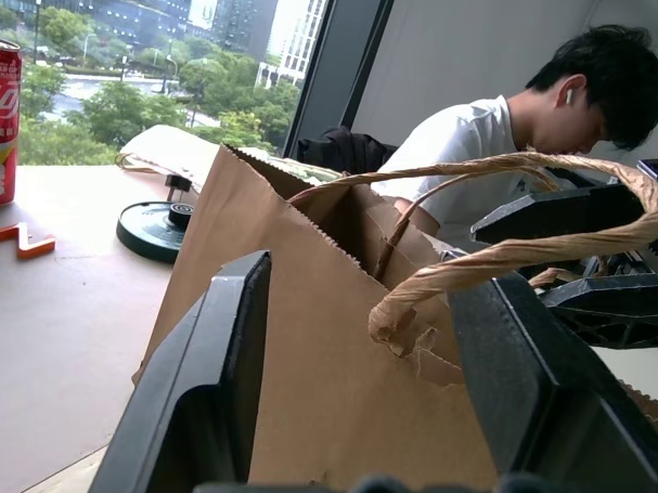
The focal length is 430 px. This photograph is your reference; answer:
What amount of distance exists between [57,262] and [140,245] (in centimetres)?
6.8

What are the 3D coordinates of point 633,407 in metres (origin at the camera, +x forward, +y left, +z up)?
(0.061, -0.043, -0.023)

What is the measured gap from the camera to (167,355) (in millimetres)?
66

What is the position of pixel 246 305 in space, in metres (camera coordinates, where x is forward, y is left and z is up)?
(0.074, 0.014, -0.010)

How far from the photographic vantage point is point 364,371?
0.119 metres

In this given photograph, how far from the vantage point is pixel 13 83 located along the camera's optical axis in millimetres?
359

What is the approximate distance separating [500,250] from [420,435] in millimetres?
58

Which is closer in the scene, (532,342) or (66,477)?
(532,342)

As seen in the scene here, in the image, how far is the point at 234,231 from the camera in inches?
7.31

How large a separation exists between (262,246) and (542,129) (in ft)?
3.039

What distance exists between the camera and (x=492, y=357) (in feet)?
0.240

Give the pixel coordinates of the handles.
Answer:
[517, 254]

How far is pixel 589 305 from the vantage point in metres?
0.147

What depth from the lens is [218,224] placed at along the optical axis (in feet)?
0.646

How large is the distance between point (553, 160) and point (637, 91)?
0.945 meters

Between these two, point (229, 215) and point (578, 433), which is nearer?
point (578, 433)

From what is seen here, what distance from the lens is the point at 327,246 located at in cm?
13.5

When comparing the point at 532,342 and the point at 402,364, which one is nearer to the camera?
the point at 532,342
